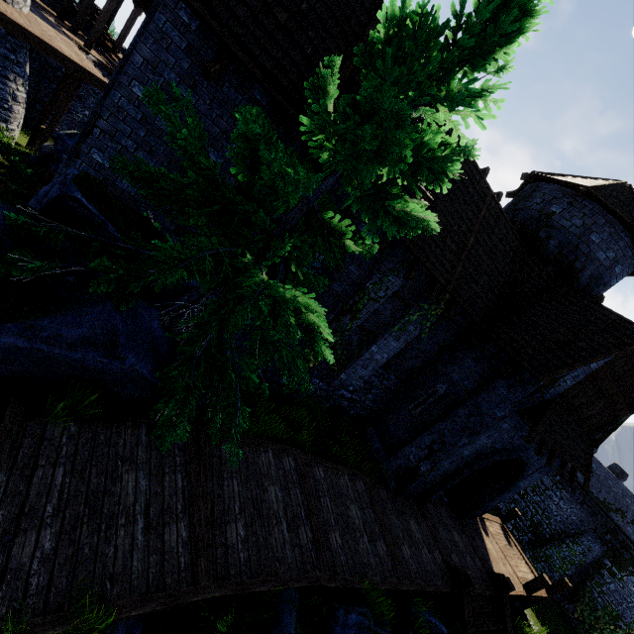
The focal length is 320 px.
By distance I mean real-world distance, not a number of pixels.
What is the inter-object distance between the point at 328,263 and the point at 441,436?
780cm

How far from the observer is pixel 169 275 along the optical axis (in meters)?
3.09

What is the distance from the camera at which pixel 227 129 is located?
255 inches

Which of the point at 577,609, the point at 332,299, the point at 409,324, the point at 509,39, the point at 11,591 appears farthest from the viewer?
the point at 577,609

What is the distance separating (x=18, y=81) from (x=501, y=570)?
99.6 ft

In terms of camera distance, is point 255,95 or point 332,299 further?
point 332,299

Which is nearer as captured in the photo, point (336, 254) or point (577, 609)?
point (336, 254)

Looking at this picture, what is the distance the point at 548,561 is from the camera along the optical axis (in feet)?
86.6

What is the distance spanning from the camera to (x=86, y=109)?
20812mm

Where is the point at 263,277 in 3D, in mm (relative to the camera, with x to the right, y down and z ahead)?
(-680, -493, 3992)

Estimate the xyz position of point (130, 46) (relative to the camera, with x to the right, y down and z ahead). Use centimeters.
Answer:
(-348, -505, 591)

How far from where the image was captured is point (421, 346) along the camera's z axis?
11.5 metres

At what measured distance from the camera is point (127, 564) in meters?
4.31

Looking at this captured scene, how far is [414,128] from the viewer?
139 inches

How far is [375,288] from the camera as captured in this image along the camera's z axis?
9312mm

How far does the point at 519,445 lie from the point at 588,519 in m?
26.5

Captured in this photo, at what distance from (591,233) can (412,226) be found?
444 inches

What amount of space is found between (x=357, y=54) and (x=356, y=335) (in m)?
7.23

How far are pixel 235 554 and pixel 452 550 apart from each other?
8.95 m

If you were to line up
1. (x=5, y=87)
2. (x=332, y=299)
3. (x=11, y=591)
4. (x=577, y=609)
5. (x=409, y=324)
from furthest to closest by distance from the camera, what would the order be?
(x=577, y=609) > (x=5, y=87) > (x=409, y=324) > (x=332, y=299) > (x=11, y=591)

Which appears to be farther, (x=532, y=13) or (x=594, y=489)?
(x=594, y=489)

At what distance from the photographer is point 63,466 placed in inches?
181

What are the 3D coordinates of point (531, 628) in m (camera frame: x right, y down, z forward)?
(8.20, 11.92, 12.12)
